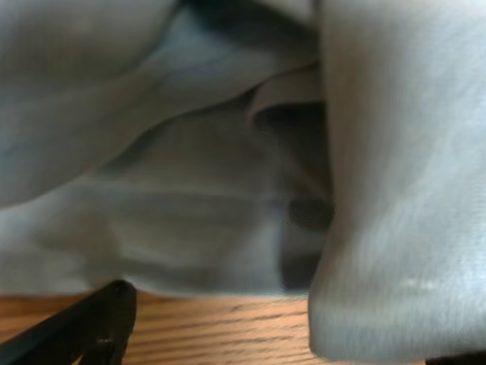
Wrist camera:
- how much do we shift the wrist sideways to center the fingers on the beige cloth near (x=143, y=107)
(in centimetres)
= left by 3.2
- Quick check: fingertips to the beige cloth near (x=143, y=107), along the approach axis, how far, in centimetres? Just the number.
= 0.9
